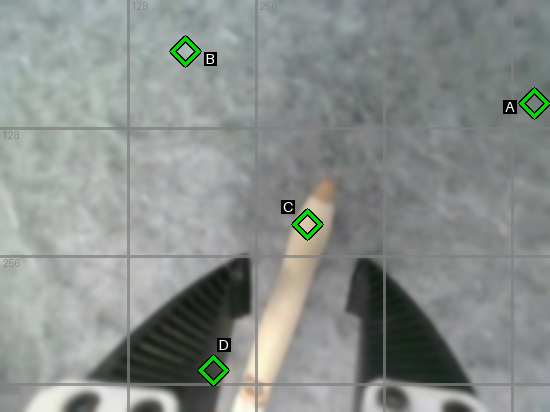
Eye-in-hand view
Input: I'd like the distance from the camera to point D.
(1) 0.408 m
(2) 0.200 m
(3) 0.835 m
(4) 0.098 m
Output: 4
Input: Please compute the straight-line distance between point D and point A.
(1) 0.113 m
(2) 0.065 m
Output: 1
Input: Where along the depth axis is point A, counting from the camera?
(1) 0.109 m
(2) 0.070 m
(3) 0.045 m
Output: 1
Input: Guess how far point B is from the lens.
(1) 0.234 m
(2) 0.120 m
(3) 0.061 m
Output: 2
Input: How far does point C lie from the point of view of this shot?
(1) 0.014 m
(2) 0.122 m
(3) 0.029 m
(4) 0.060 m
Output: 2
